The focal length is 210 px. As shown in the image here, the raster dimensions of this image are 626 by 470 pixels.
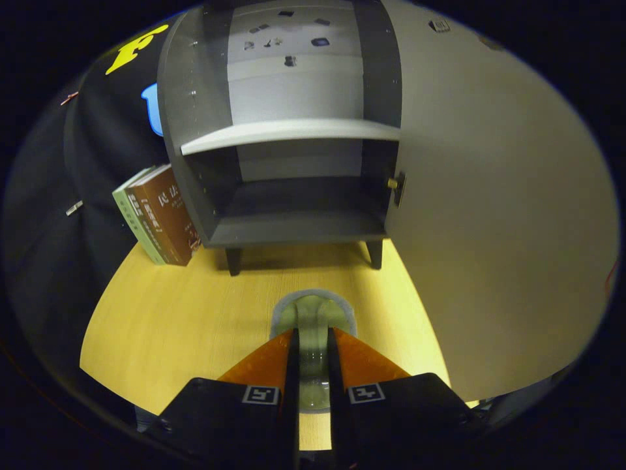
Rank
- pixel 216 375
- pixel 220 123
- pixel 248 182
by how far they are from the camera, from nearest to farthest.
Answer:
pixel 216 375 < pixel 220 123 < pixel 248 182

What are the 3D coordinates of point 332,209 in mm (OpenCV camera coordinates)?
(10, -15, 107)

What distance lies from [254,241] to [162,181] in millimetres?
67

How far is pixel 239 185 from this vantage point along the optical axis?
13.8 centimetres

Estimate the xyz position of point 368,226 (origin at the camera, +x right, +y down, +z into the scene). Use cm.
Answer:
(2.5, -0.5, 9.4)

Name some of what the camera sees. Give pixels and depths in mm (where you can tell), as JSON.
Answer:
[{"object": "pale green see-through glass", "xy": [314, 312]}, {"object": "small knob", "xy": [394, 184]}, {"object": "wooden table", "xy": [177, 320]}, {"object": "dark grey cabinet", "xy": [197, 163], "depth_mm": 76}, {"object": "light shelf", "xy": [288, 134], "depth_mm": 63}]

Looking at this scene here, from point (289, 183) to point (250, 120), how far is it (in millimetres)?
58

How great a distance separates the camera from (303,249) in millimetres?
129

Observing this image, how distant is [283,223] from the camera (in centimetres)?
9.7

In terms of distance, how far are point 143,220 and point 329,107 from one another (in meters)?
0.139

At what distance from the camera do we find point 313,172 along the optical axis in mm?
145

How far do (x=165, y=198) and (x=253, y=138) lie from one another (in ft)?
0.231

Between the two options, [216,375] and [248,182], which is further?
[248,182]

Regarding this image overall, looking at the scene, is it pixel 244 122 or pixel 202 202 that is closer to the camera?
pixel 202 202

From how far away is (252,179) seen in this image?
0.145 meters

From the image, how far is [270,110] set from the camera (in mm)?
115

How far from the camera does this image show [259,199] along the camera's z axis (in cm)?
11.9

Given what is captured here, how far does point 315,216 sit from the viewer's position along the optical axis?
0.102 m
